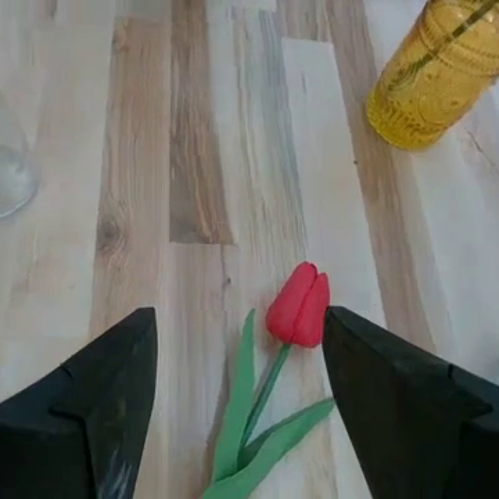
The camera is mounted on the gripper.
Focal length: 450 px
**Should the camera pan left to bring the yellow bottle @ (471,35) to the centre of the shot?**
no

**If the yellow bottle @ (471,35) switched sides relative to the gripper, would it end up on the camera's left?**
yes

